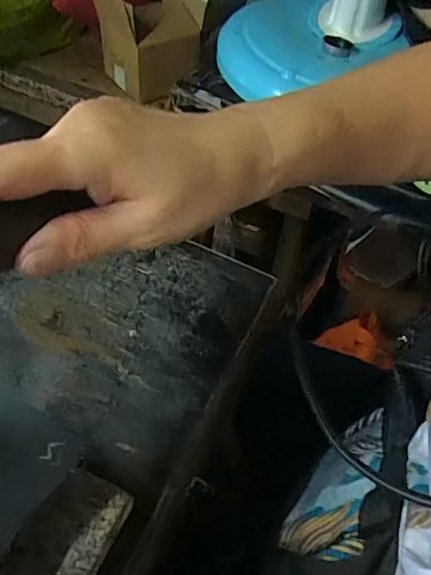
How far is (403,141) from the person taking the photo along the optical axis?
11.33 inches

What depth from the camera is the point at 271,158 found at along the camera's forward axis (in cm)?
24.5

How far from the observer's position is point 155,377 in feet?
1.073

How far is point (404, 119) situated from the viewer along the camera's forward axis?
28.4cm

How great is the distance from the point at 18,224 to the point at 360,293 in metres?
0.846

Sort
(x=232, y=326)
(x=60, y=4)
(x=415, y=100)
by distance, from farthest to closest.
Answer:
(x=60, y=4)
(x=232, y=326)
(x=415, y=100)

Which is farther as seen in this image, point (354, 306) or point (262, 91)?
point (354, 306)

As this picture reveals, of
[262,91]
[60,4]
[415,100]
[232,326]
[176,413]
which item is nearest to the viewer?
[415,100]

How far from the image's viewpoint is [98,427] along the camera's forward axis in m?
0.306

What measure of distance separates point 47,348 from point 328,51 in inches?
21.01

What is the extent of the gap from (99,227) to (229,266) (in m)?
0.178

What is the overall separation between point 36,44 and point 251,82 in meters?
0.592

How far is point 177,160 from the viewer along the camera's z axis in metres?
0.220

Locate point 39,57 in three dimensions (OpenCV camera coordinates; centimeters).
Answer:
(-35.0, -45.4, 105.9)

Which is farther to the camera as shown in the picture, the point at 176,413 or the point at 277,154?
the point at 176,413

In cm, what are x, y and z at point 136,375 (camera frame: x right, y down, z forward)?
(-5.0, 5.5, 32.8)

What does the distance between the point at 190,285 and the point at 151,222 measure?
5.94 inches

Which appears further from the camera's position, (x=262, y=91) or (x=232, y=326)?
(x=262, y=91)

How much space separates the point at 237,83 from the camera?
672 millimetres

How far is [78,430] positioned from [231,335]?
0.113 meters

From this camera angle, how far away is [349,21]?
2.273 ft

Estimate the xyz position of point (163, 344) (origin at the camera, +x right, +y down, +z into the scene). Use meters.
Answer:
(-0.034, 0.037, 0.343)

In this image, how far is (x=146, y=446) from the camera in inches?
11.91
